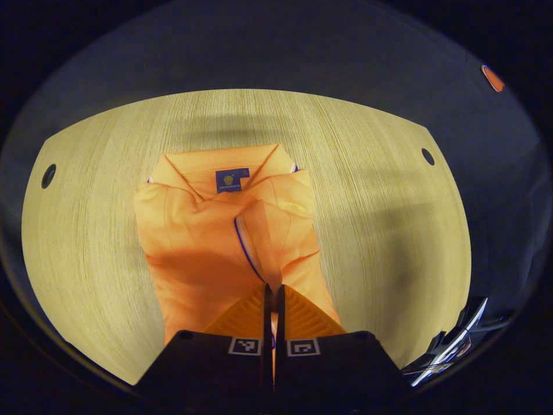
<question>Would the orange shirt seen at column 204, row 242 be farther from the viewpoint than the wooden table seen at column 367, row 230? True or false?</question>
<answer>False</answer>
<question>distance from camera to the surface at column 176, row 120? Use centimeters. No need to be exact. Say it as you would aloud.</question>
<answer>Twenty-four centimetres</answer>
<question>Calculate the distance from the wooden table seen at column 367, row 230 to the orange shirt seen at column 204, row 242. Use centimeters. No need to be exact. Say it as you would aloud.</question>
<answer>Twenty-one centimetres</answer>
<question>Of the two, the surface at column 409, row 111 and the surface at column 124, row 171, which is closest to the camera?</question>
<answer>The surface at column 124, row 171</answer>
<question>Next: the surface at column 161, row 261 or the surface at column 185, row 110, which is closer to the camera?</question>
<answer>The surface at column 161, row 261</answer>
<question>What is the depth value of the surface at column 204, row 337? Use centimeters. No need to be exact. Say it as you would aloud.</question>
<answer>Six centimetres</answer>
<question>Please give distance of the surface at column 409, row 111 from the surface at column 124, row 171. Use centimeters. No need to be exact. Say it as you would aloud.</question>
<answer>Sixty-five centimetres</answer>
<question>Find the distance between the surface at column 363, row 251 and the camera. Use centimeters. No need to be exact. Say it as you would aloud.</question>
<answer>Twenty-three centimetres</answer>
